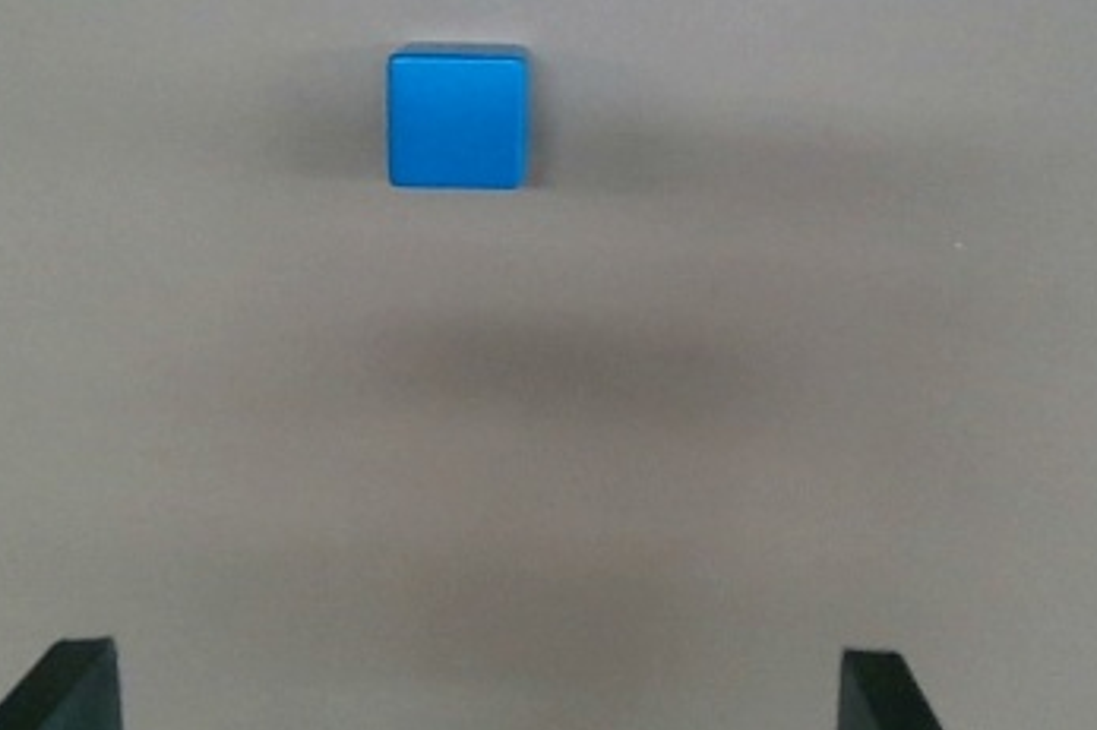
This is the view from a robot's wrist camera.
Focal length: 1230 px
[INFO] blue cube visible: YES
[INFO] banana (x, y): No banana visible
